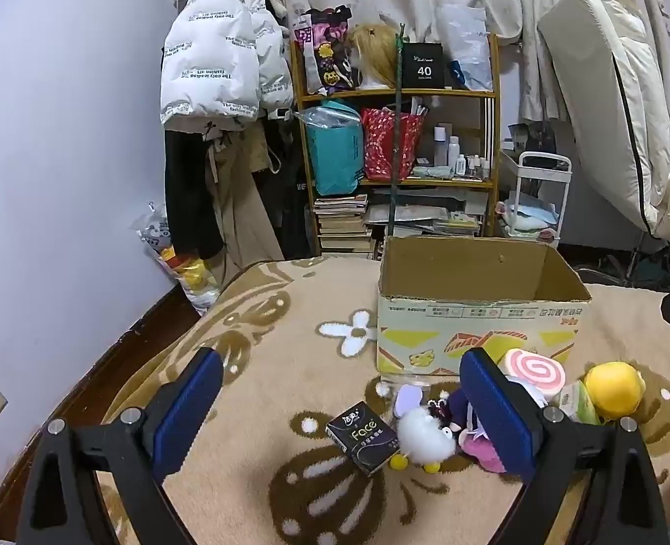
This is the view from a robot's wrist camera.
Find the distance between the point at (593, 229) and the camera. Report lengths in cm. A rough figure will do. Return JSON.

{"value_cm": 110}

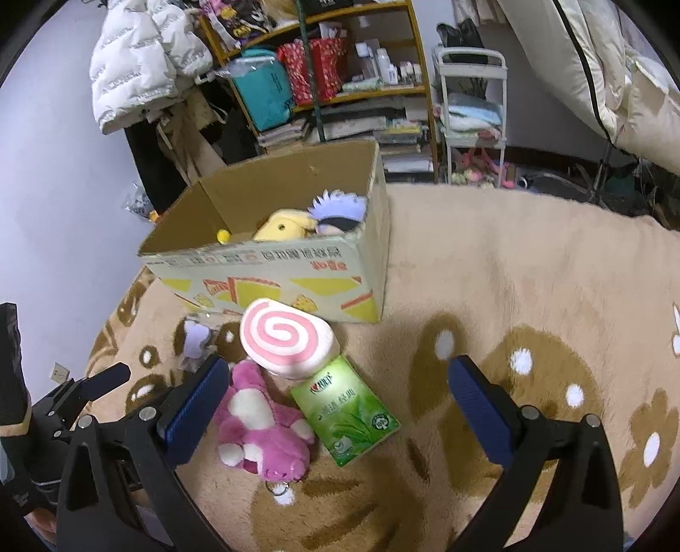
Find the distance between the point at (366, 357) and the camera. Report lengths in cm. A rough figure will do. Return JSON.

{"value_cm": 22}

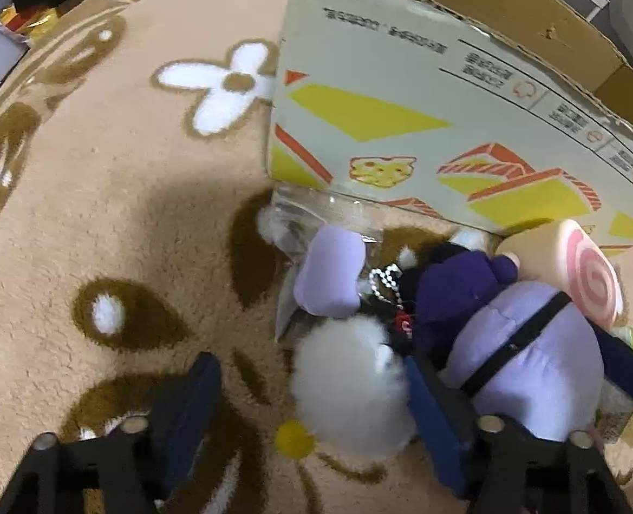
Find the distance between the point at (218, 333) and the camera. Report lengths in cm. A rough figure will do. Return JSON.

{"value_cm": 14}

